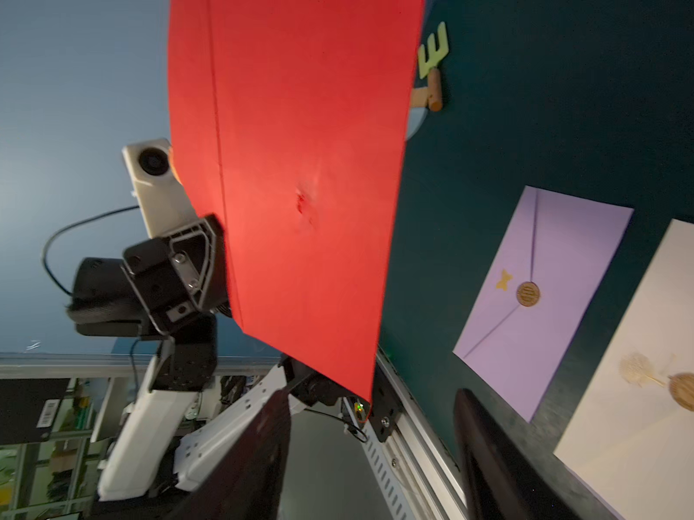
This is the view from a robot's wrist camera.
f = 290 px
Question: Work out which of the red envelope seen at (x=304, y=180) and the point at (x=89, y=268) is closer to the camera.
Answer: The red envelope seen at (x=304, y=180)

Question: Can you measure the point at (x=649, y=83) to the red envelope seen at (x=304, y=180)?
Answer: 35.1 centimetres

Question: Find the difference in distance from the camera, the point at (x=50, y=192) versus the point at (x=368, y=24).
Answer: 43.3 centimetres

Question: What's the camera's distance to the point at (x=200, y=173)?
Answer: 19.6 centimetres

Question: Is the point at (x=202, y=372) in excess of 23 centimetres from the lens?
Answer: Yes

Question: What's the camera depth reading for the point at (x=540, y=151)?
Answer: 32.9 centimetres

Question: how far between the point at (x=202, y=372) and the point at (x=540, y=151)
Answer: 48.1 centimetres

